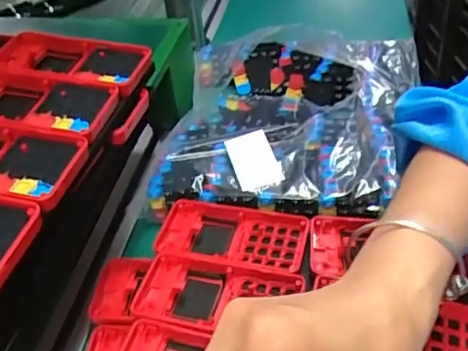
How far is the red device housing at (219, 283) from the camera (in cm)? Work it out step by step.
Edges: (149, 266), (303, 291)
True size ≈ 11.7 cm
Apparent size = √((303 − 149)² + (291 − 266)²) = 156 px
Focal length ≈ 540 px
Distance from the camera = focal length × true size ÷ apparent size = 540 × 11.7 ÷ 156 = 40.5 cm
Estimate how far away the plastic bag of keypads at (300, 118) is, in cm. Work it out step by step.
Edges: (149, 182), (397, 180)
True size ≈ 28.3 cm
Apparent size = √((397 − 149)² + (182 − 180)²) = 248 px
Distance from the camera = focal length × true size ÷ apparent size = 540 × 28.3 ÷ 248 = 61.6 cm
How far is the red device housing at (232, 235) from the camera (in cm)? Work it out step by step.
Edges: (162, 225), (306, 245)
True size ≈ 12.2 cm
Apparent size = √((306 − 162)² + (245 − 225)²) = 145 px
Distance from the camera = focal length × true size ÷ apparent size = 540 × 12.2 ÷ 145 = 45.4 cm
